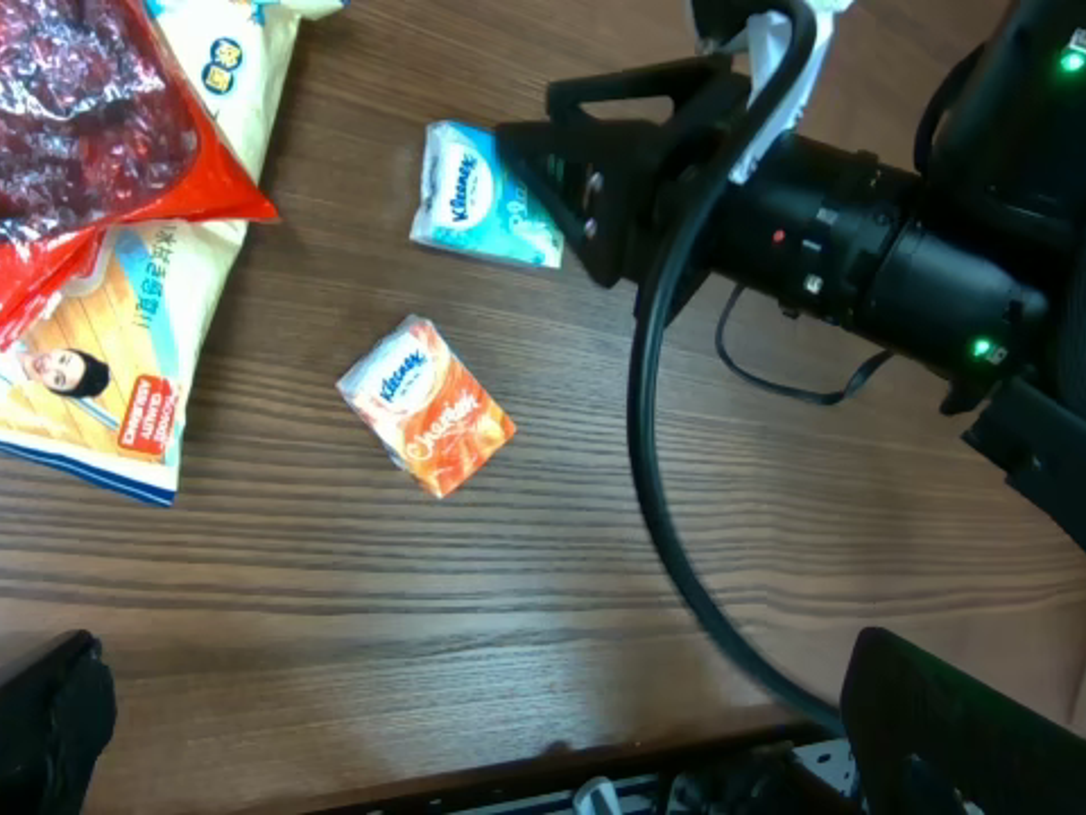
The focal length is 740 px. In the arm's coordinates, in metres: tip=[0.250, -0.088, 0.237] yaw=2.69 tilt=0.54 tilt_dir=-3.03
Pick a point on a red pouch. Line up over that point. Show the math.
Red pouch: at (21, 105)
Where the gripper would land: (209, 391)
Error right in the image ≈ -0.058 m
Error up in the image ≈ 0.100 m
Image right, in the arm's axes = (cos(yaw), sin(yaw)) = (cos(2.69), sin(2.69)) = (-0.900, 0.436)
Image up, in the arm's axes = (-sin(yaw), cos(yaw)) = (-0.436, -0.900)
Move = error right × image right + error up × image up = -0.058 × (-0.900, 0.436) + 0.100 × (-0.436, -0.900) = (0.009, -0.115) m
Target = tip + move = (0.250, -0.088) + (0.009, -0.115) = (0.259, -0.203) m
Length of the move = √(0.009² + (-0.115)²) = 0.115 m
Lined up before moving (within 0.02 m)? 0.115 ≥ 0.02, so no
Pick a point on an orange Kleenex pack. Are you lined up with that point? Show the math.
Orange Kleenex pack: at (410, 388)
Where the gripper would land: (209, 391)
Error right in the image ≈ 0.082 m
Error up in the image ≈ 0.001 m
Image right, in the arm's axes = (cos(yaw), sin(yaw)) = (cos(2.69), sin(2.69)) = (-0.900, 0.436)
Image up, in the arm's axes = (-sin(yaw), cos(yaw)) = (-0.436, -0.900)
Move = error right × image right + error up × image up = 0.082 × (-0.900, 0.436) + 0.001 × (-0.436, -0.900) = (-0.074, 0.035) m
Target = tip + move = (0.250, -0.088) + (-0.074, 0.035) = (0.176, -0.053) m
Length of the move = √((-0.074)² + 0.035²) = 0.082 m
Lined up (within 0.02 m)? 0.082 ≥ 0.02, so no
